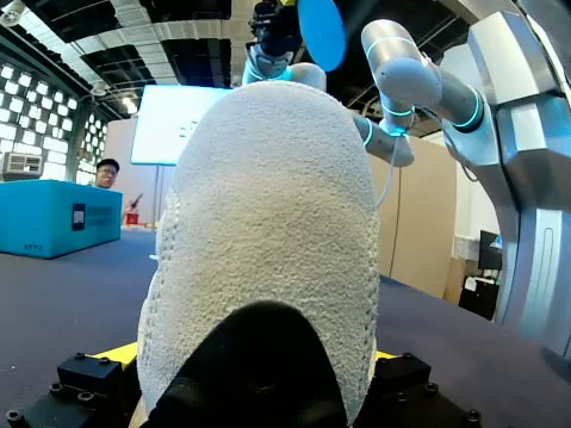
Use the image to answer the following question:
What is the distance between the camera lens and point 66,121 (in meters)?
4.09

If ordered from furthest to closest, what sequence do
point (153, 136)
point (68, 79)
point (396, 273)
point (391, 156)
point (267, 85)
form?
point (68, 79), point (396, 273), point (153, 136), point (391, 156), point (267, 85)

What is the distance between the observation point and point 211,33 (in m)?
3.41

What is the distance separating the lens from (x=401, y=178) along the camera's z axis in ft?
7.93

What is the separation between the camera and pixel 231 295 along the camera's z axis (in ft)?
0.21

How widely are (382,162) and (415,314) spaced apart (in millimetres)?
2334

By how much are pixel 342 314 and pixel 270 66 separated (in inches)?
22.31

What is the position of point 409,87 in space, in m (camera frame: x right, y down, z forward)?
(0.251, -0.253, 0.410)

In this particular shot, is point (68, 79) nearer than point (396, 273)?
No

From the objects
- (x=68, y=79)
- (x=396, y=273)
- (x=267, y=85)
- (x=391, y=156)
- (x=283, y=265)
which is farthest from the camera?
(x=68, y=79)

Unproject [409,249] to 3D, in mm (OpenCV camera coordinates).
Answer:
(1328, 332, 2435)

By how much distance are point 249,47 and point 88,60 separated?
5.33m

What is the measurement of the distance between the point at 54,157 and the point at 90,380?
6.69m

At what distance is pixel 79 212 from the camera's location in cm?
38.3

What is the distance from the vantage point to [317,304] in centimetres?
6.5

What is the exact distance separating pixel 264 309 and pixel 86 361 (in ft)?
0.24

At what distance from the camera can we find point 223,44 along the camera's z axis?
3.93 meters

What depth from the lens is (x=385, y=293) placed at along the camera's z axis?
346 mm

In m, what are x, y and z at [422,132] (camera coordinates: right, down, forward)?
(2.947, -1.782, 4.616)

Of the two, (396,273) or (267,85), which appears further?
(396,273)

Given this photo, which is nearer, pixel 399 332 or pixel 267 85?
pixel 267 85

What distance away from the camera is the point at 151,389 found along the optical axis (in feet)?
0.18

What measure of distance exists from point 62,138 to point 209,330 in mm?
6863
